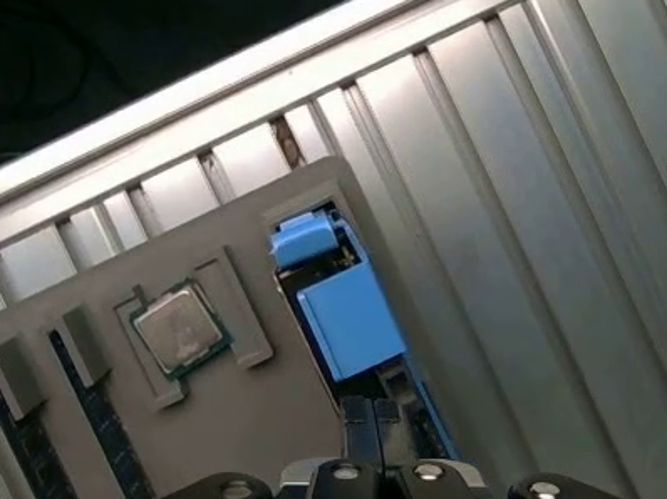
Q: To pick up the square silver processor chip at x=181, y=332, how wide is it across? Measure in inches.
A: 1.4 in
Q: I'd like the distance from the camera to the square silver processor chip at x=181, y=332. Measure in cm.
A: 31.4 cm
